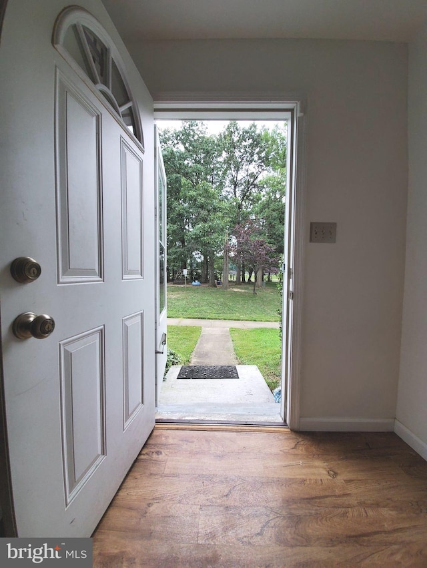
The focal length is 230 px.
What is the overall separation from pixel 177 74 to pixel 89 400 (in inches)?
72.7

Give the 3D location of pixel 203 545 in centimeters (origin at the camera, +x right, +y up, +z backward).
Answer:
(-4, -97, -86)

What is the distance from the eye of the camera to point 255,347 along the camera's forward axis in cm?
361

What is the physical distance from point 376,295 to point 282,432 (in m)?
1.06

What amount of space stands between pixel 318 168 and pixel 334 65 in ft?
2.04

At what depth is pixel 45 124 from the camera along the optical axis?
0.66 m

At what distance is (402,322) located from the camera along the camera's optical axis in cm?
149

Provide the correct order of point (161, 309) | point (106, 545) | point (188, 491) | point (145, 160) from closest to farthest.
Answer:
point (106, 545), point (188, 491), point (145, 160), point (161, 309)

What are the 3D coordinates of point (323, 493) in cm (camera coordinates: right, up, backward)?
(51, -97, -108)

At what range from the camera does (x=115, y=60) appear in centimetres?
106

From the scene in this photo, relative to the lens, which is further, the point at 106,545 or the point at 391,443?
the point at 391,443

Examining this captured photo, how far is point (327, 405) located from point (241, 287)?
23.0 ft

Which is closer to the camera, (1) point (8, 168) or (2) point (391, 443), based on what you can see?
(1) point (8, 168)

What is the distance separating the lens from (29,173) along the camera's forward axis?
2.01ft

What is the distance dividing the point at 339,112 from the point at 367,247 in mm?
850

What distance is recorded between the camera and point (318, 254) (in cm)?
148

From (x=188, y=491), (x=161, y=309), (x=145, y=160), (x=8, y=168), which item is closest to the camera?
(x=8, y=168)

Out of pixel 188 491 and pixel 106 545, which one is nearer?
pixel 106 545

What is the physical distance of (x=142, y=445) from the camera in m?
1.32

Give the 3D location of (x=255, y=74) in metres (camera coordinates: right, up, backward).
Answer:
(0.26, 1.29, -1.43)

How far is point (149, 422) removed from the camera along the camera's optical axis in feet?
4.58

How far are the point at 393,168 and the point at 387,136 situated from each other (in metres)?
0.20

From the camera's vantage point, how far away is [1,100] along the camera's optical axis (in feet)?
1.77
